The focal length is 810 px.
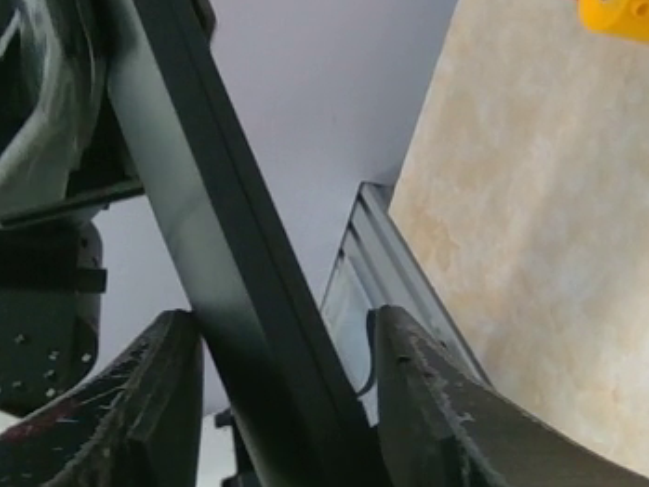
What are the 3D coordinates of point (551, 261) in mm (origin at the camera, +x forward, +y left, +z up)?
(453, -127, -10)

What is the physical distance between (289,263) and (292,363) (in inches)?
0.54

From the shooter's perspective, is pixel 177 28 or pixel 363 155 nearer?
pixel 177 28

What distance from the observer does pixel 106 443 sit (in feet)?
0.28

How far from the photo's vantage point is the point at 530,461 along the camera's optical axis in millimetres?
80

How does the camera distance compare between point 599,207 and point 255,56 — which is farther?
point 255,56

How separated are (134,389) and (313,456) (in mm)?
25

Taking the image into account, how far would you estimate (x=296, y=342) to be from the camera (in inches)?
4.30

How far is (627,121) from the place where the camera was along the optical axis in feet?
1.32

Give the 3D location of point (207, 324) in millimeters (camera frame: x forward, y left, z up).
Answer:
(129, 19, -13)

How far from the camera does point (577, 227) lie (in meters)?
0.43

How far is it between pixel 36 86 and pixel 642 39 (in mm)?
318

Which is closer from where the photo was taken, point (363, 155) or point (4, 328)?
point (4, 328)

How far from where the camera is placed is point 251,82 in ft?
2.16

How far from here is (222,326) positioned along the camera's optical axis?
0.12 m

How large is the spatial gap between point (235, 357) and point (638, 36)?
0.33 m

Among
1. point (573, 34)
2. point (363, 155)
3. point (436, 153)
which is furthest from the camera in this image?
point (363, 155)

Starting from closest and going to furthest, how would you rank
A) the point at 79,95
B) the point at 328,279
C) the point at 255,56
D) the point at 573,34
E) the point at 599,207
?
the point at 79,95
the point at 599,207
the point at 573,34
the point at 255,56
the point at 328,279

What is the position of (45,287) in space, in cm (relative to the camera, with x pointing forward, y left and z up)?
(30.0, 10.5, -1.6)

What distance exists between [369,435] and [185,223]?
0.04 metres

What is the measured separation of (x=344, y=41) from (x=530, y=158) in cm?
23.5

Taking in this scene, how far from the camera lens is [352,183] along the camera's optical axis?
727 mm

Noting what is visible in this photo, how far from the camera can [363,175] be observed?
2.381 feet
